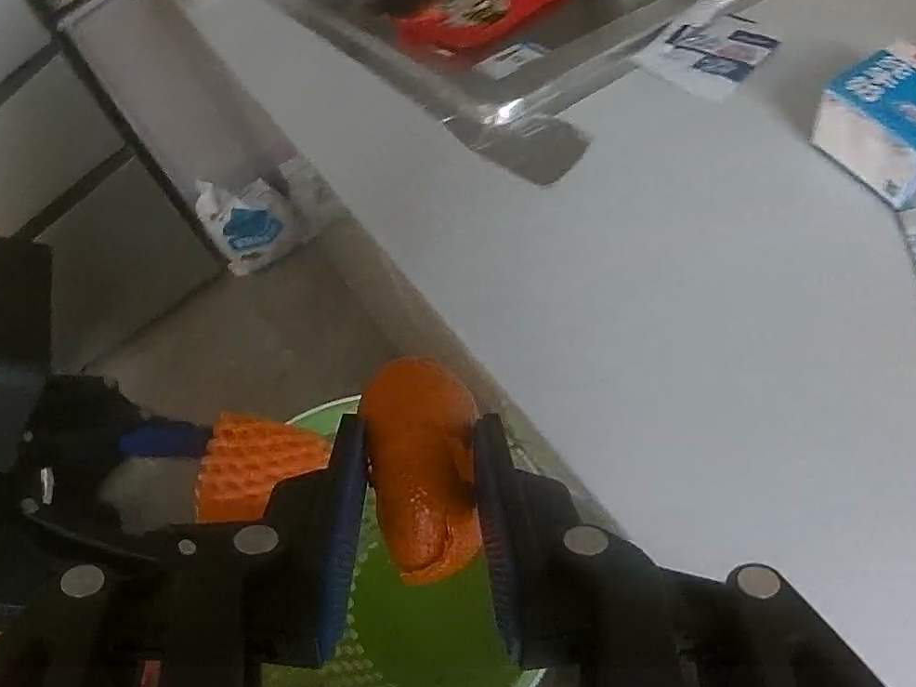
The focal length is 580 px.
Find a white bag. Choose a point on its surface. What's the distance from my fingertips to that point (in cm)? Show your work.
Where the fingertips would meet: pixel (423, 449), depth ~ 12.9 cm
White bag: pixel (249, 226), depth ~ 147.7 cm
Forward = object depth - fingertip depth = 147.7 - 12.9 = 134.8 cm
Right of the fingertips ~ -45.1 cm
Down from the fingertips ~ -20.8 cm
Distance = sqrt(forward**2 + right**2 + down**2) = sqrt(134.8**2 + (-45.1)**2 + (-20.8)**2) = 143.7 cm
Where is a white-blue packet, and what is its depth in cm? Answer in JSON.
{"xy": [718, 45], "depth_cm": 31.8}
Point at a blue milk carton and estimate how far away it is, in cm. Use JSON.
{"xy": [895, 114], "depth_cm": 19.8}
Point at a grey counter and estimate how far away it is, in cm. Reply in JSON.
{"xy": [653, 328], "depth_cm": 22.2}
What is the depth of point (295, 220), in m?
1.54
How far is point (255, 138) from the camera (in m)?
1.49
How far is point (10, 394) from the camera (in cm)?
11.7
